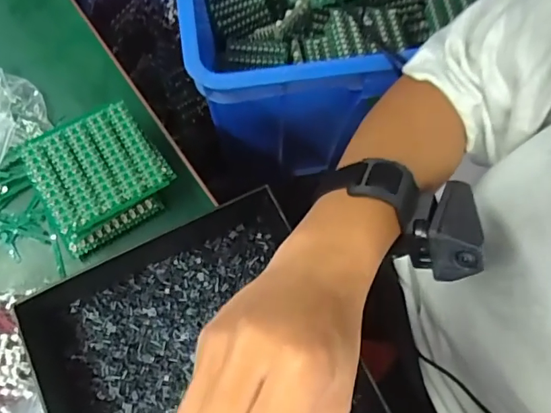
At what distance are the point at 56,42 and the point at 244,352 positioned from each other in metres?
0.388

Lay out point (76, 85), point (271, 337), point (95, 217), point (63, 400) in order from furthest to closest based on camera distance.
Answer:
point (76, 85)
point (95, 217)
point (63, 400)
point (271, 337)

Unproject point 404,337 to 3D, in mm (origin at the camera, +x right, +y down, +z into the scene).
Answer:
(153, 155, 579)

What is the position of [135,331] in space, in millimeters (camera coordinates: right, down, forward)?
(-100, 89, 347)

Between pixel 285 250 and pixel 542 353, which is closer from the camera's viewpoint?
pixel 285 250

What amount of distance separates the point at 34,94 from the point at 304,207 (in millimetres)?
517

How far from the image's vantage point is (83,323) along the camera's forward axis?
0.347 meters

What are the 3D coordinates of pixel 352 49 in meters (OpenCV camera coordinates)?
(0.091, -0.185, 0.567)

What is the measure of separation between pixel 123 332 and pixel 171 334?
34 mm

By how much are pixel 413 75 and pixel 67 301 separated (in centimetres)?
29.8

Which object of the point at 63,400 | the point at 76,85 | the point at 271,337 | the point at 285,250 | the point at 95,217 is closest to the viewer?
the point at 271,337

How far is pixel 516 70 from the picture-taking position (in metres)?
0.290

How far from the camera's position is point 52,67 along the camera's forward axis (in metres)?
0.450

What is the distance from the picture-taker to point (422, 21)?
0.650 meters

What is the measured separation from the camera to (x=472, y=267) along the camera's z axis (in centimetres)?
26.6

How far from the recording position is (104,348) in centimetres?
34.3

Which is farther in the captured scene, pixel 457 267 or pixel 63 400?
pixel 63 400

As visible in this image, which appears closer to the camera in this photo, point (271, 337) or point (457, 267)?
point (271, 337)

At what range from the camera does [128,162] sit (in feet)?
1.249

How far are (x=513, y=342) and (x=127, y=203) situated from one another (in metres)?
0.319

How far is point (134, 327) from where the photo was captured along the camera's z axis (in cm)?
34.8

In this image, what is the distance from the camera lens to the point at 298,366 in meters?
0.193

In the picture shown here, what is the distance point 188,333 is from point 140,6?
0.800 meters
